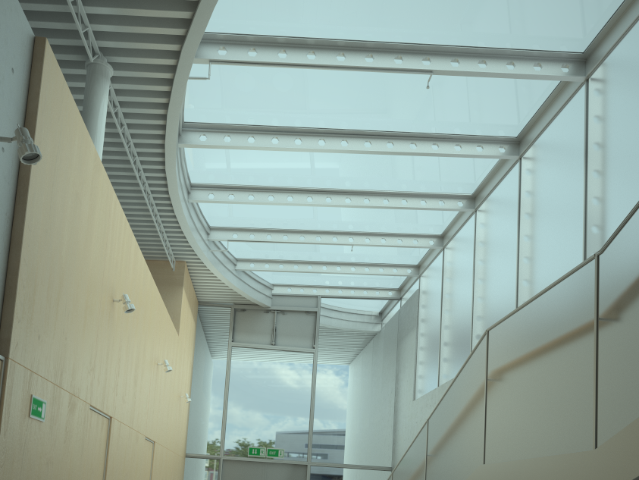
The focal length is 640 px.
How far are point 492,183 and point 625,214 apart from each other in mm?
3926

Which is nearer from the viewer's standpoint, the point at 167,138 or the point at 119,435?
the point at 119,435

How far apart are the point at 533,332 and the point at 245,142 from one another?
5.64 metres

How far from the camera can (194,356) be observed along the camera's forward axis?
1452 centimetres

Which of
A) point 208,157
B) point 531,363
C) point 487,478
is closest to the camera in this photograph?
point 531,363

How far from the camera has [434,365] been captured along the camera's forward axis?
38.9 feet

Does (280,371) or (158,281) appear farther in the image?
(280,371)

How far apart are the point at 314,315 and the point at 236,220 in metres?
4.28

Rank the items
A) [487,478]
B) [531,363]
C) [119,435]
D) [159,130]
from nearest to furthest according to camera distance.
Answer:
[531,363]
[487,478]
[119,435]
[159,130]

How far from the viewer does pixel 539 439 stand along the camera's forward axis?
3643 mm

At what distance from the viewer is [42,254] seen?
438 cm

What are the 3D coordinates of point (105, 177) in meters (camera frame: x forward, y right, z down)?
(6.11, -1.91, -0.53)

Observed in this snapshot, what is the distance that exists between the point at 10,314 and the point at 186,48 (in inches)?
136

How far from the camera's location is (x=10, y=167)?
13.4 feet

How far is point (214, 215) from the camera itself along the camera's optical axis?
11.5m

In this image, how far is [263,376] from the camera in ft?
47.6

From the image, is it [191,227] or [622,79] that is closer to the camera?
[622,79]

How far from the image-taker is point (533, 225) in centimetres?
838

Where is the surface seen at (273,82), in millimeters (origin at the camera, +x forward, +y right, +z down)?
(7995, -523, -1686)

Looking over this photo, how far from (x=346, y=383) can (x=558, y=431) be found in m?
11.5

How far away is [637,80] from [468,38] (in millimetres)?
1712

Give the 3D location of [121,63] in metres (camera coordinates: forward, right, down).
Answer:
(6.90, -1.91, -1.63)

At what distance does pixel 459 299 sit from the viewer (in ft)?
35.9
